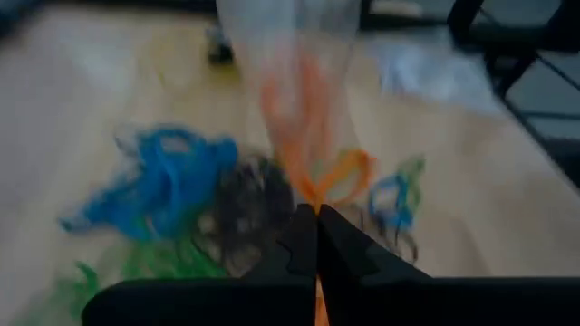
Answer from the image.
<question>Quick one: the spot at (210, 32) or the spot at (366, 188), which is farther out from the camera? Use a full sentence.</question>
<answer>Comparing the spot at (210, 32) and the spot at (366, 188), the more distant object is the spot at (210, 32).</answer>
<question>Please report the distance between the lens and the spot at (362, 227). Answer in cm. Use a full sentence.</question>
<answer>The distance from the camera to the spot at (362, 227) is 26.2 cm.</answer>
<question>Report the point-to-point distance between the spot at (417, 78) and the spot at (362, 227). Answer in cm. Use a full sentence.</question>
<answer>The actual distance between the spot at (417, 78) and the spot at (362, 227) is close to 29.1 cm.</answer>
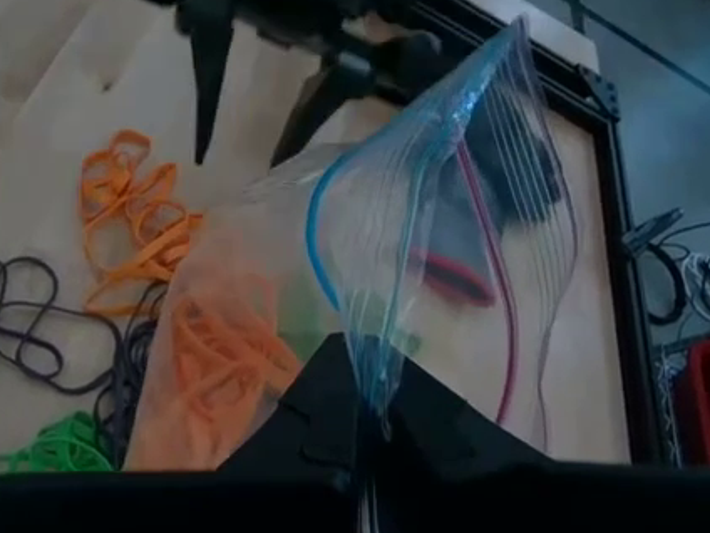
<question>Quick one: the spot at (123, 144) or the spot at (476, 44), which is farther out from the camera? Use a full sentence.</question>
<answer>Comparing the spot at (123, 144) and the spot at (476, 44), the more distant object is the spot at (476, 44).</answer>
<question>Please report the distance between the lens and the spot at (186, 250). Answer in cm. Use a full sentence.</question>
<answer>The distance from the camera to the spot at (186, 250) is 33.6 cm.</answer>
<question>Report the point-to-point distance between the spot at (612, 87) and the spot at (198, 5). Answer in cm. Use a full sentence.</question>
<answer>The actual distance between the spot at (612, 87) and the spot at (198, 5) is close to 58.5 cm.</answer>
